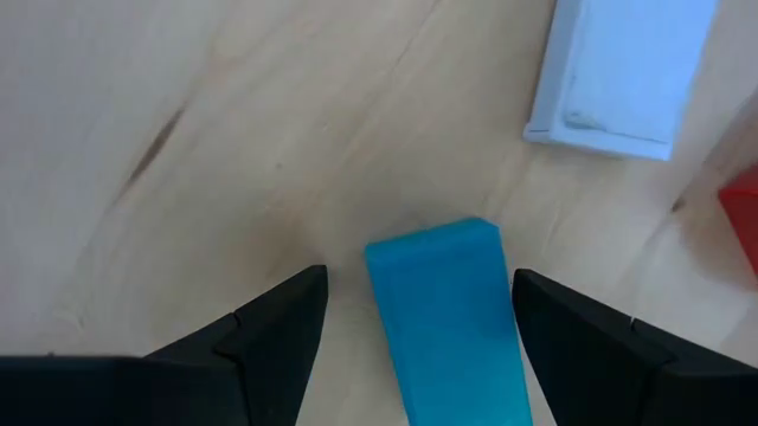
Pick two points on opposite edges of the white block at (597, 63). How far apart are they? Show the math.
Physical size: about 3.6 cm
Edges: (546, 51), (689, 87)
Size in pixels = sqrt((689 - 546)^2 + (87 - 51)^2) = 147 px
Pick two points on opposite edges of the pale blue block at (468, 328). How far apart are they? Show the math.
Physical size: about 3.4 cm
Edges: (390, 345), (513, 319)
Size in pixels = sqrt((513 - 390)^2 + (345 - 319)^2) = 126 px
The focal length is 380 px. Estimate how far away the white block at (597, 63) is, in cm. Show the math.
Distance = focal length * physical size / size in pixels = 380 * 3.6 / 147 = 9.3 cm
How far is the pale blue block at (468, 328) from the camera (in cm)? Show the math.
Distance = focal length * physical size / size in pixels = 380 * 3.4 / 126 = 10.3 cm
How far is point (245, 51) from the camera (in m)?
0.10
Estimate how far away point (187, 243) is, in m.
0.10
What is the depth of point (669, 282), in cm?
12.3
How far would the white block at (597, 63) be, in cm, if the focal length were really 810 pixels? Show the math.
Distance = focal length * physical size / size in pixels = 810 * 3.6 / 147 = 19.8 cm
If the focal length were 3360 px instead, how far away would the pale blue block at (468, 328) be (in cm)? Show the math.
Distance = focal length * physical size / size in pixels = 3360 * 3.4 / 126 = 90.7 cm
